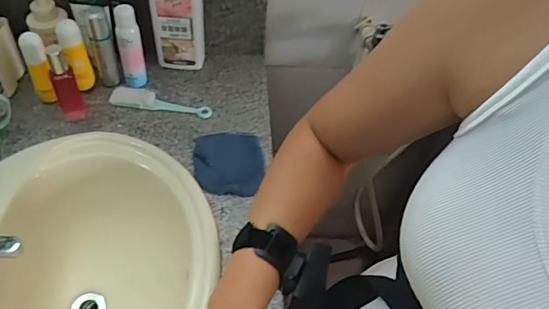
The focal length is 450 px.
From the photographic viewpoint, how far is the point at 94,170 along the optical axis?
75.0 cm

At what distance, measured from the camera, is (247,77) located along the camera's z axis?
3.146ft

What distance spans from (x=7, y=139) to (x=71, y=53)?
194 millimetres

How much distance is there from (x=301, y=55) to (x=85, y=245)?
1.964ft

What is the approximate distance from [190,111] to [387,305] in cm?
58.4

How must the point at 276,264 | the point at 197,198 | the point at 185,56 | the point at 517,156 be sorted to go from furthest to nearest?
the point at 185,56 → the point at 197,198 → the point at 276,264 → the point at 517,156

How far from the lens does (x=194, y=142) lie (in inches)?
32.29

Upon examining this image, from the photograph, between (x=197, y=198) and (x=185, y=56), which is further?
(x=185, y=56)

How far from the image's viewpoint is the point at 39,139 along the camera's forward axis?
79.2 cm

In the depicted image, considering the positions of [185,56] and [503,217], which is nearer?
[503,217]

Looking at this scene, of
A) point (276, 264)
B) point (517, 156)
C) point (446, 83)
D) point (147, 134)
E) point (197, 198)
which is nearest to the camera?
point (517, 156)

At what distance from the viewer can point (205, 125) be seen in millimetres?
857

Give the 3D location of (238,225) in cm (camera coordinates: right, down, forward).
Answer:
(-6.0, 11.5, 72.7)

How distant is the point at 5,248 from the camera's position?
0.593 m

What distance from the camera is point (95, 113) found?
2.771 feet

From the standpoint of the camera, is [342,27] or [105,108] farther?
[342,27]

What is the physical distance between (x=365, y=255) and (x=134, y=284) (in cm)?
100.2

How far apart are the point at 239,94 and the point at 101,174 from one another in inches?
12.90

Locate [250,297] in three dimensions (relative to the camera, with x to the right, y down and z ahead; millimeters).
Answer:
(-22, 126, 393)

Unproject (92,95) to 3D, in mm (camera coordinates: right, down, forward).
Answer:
(-370, -119, 879)

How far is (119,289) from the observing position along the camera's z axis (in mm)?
741

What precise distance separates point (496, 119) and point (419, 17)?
0.086 meters

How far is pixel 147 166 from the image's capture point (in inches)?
29.99
